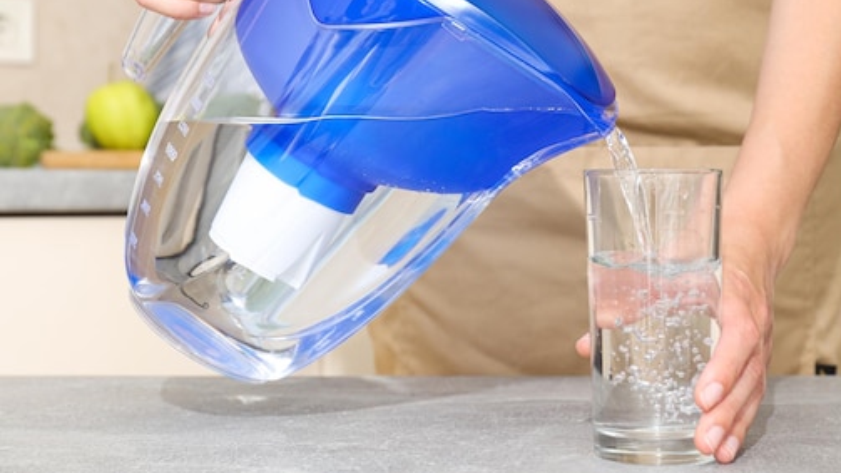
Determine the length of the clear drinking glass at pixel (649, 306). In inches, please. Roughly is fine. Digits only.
5
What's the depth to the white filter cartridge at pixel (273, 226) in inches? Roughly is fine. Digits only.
37
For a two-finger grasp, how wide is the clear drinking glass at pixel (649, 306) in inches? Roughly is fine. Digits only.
2
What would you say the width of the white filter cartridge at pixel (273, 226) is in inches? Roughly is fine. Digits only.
2
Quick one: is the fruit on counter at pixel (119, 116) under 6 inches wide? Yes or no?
Yes.
